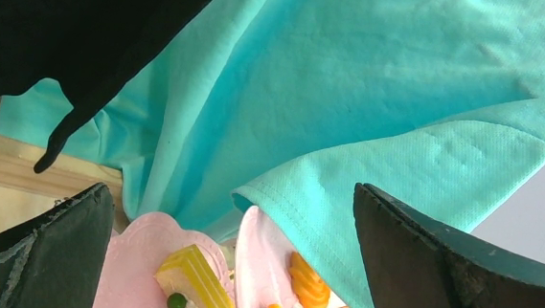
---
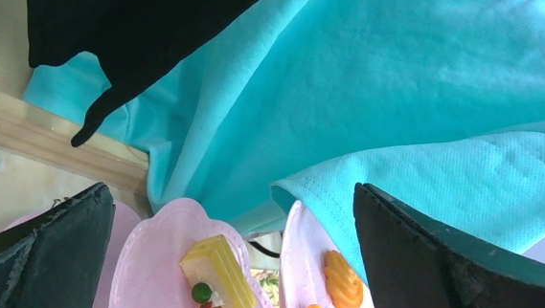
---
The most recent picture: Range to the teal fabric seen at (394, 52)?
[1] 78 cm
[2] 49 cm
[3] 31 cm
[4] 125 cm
[3] 31 cm

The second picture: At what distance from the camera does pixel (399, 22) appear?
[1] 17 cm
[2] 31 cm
[2] 31 cm

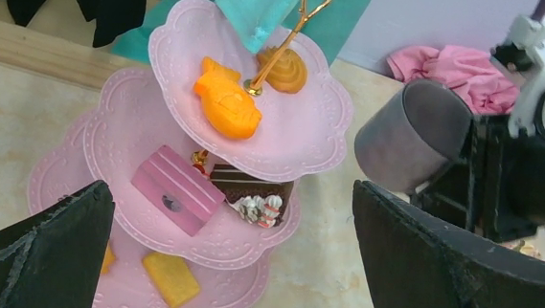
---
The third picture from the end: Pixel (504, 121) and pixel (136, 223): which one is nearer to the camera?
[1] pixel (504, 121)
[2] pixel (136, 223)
[1] pixel (504, 121)

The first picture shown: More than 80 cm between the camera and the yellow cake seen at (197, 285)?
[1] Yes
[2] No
[2] No

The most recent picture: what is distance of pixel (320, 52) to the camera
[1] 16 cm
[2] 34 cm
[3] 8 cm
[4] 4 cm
[2] 34 cm

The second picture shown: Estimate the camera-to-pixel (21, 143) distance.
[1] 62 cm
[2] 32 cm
[2] 32 cm

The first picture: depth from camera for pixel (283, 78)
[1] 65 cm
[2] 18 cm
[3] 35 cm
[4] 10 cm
[3] 35 cm

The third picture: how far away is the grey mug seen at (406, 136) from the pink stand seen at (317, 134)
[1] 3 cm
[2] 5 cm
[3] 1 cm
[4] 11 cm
[4] 11 cm

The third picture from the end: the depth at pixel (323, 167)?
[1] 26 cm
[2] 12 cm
[1] 26 cm

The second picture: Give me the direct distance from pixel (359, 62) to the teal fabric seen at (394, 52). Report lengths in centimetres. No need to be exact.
3 cm

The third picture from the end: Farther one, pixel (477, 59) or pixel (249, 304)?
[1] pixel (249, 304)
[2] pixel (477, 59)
[2] pixel (477, 59)

